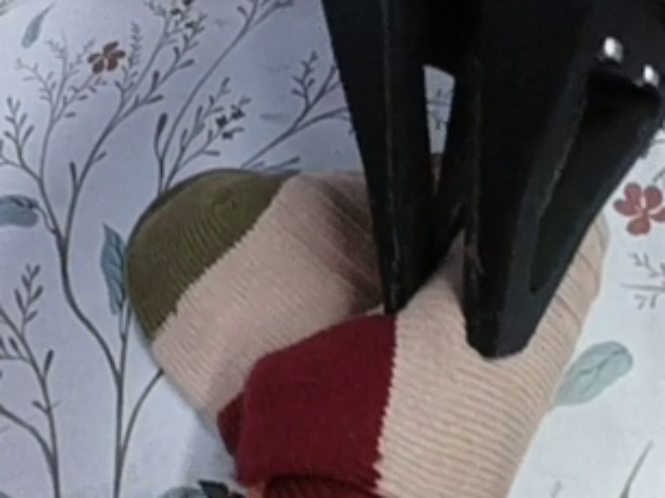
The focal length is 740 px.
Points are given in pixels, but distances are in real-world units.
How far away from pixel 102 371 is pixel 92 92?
3.95 inches

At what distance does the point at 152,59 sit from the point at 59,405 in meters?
0.123

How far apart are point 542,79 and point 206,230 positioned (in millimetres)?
100

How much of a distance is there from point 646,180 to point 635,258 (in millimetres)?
29

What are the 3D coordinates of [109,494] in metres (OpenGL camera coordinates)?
(-0.056, -0.061, -0.173)

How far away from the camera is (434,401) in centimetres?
13.3

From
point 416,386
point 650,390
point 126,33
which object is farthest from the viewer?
point 126,33

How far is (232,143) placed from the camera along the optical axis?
0.226 metres

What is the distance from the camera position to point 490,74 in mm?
119

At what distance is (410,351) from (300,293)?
1.79 inches

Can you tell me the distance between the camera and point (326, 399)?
0.132 m

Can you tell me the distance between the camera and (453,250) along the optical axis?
152mm

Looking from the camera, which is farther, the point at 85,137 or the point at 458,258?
the point at 85,137

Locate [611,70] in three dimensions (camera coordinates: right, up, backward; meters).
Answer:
(0.049, 0.032, -0.122)

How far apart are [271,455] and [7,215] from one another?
0.133 metres

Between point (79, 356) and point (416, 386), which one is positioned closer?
point (416, 386)

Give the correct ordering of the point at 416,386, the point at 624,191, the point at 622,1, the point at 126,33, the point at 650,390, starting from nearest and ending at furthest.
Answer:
the point at 622,1 < the point at 416,386 < the point at 650,390 < the point at 624,191 < the point at 126,33

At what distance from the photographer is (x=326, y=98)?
0.233 m

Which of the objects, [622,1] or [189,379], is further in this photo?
[189,379]

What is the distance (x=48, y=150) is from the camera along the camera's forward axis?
8.99 inches

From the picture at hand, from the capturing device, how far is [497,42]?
116 millimetres

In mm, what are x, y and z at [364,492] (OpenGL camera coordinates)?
(5, -42, -123)

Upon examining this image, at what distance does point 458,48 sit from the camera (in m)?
0.144
